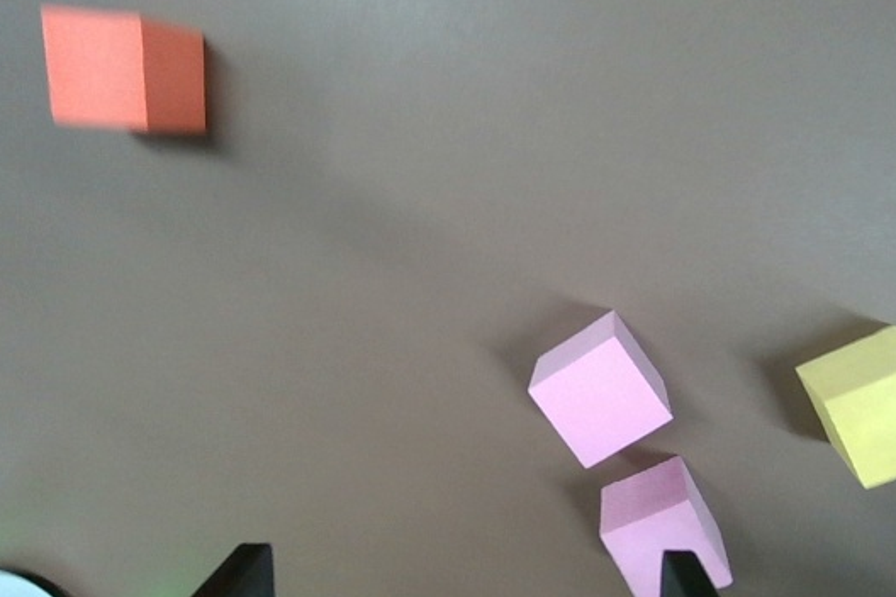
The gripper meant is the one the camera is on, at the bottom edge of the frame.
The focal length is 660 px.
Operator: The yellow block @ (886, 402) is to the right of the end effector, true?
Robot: yes
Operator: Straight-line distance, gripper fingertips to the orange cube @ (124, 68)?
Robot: 14.4 inches
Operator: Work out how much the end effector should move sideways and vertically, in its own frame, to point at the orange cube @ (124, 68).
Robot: 8.3 inches to the left, 7.7 inches up
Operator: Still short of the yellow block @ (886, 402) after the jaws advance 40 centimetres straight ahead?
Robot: no
